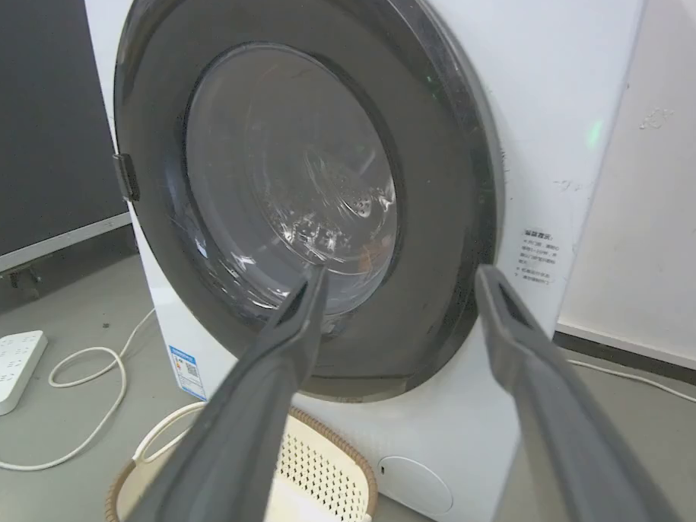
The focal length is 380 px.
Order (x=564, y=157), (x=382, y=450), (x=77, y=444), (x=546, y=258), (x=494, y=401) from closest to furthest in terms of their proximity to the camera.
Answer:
(x=564, y=157), (x=546, y=258), (x=494, y=401), (x=382, y=450), (x=77, y=444)

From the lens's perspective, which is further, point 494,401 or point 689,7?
point 689,7

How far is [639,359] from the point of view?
0.770 meters

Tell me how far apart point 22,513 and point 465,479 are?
2.196 feet

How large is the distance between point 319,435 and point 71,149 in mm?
1035

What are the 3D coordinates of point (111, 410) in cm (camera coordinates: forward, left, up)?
(77.2, 45.8, -29.1)

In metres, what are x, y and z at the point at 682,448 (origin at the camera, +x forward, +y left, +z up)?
(0.612, -0.623, -0.354)

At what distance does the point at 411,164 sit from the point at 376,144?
0.066 metres

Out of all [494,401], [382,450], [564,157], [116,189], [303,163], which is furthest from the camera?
[116,189]

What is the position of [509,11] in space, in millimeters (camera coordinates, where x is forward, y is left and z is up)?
(248, -114, 178)

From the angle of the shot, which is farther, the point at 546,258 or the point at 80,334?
the point at 80,334

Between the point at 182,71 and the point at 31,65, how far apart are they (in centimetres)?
81.8

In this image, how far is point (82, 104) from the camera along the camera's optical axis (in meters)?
1.057

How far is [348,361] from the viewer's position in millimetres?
411

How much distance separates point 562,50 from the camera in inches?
9.40

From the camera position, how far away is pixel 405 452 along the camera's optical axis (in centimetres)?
49.7

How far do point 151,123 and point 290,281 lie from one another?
9.95 inches

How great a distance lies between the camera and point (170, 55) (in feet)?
1.341

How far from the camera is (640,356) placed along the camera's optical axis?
0.767 metres

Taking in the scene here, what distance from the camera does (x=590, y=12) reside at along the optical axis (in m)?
0.222

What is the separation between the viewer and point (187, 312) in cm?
63.6

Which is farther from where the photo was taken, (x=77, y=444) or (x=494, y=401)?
(x=77, y=444)

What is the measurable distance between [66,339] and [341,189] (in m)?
0.920
